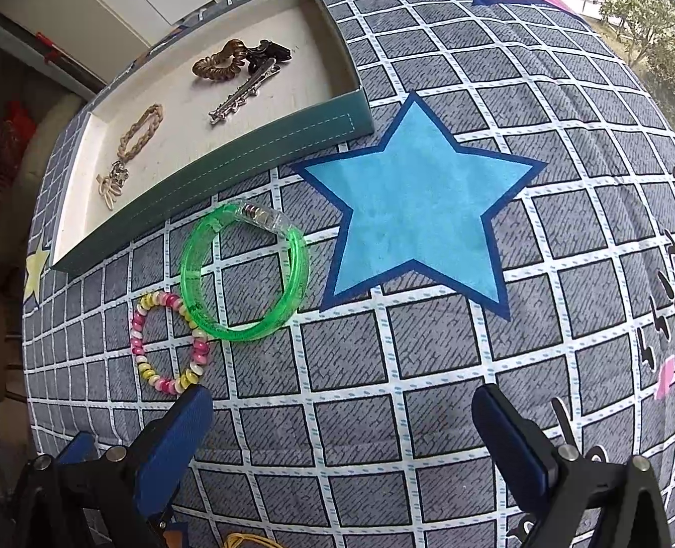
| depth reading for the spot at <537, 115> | 13.7cm |
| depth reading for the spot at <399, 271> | 14.1cm |
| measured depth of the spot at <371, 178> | 15.5cm |
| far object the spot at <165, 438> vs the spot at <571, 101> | the spot at <571, 101> |
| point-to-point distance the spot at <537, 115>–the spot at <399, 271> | 13.0cm |
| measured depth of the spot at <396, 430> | 12.5cm |
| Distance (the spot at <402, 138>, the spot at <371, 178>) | 3.0cm |
